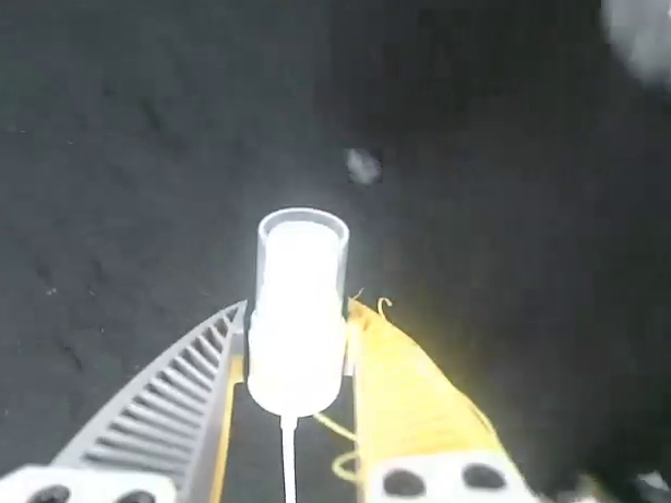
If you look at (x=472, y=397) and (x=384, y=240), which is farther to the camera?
(x=472, y=397)

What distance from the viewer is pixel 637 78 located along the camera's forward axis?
172 mm

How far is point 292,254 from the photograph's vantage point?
0.102m

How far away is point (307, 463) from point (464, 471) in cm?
17.7

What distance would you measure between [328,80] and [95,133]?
0.089 meters

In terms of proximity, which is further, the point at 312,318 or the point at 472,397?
the point at 472,397

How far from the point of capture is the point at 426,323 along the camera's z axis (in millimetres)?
209

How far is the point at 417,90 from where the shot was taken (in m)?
0.173

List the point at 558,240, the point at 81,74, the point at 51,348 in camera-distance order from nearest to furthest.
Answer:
the point at 81,74 → the point at 558,240 → the point at 51,348

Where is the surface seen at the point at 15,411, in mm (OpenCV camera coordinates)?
(-153, 77, 233)

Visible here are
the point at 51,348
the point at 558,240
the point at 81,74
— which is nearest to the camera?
the point at 81,74

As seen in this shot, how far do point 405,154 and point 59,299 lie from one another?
15.7cm

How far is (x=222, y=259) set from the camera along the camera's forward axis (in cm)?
20.1

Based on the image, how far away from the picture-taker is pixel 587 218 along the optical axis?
19.2cm

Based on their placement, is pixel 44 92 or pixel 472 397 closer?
pixel 44 92

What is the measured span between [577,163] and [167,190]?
6.03 inches

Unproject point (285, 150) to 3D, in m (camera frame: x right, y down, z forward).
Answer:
(-0.019, -0.037, 0.182)

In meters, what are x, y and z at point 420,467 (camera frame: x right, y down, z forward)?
(0.013, 0.033, 0.077)

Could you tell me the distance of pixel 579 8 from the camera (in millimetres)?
163

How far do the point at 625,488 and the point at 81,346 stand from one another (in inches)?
10.05

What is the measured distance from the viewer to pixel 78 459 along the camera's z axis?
0.248 ft

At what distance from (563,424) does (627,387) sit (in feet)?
0.103

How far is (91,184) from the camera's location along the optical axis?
0.625 feet
